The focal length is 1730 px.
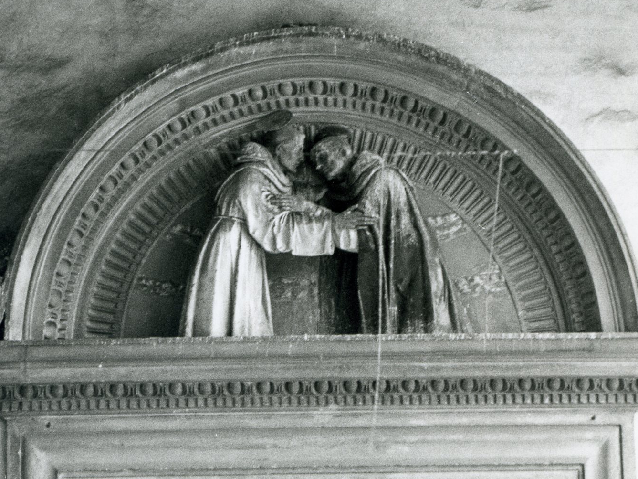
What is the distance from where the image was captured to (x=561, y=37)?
6.16m

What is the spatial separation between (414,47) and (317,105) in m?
0.40

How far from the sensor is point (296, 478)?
5744mm

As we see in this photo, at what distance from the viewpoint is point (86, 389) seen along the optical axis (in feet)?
18.8

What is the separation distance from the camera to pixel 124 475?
5.74m

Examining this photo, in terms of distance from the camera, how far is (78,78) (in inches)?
239

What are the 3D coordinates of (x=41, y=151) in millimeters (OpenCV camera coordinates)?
(-962, -305, 6023)

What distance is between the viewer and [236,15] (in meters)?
6.13

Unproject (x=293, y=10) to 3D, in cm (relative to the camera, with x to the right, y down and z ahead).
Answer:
(-9, -81, 613)

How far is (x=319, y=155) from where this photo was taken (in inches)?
234

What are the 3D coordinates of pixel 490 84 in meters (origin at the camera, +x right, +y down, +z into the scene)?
(0.59, -0.53, 5.89)

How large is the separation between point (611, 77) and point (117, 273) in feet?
6.18

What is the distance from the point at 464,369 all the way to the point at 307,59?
1198mm

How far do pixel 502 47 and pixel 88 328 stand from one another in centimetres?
177

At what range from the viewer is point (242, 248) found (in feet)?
19.1

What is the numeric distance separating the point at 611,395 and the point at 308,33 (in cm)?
160

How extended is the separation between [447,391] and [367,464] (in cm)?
36

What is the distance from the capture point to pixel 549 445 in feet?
18.9
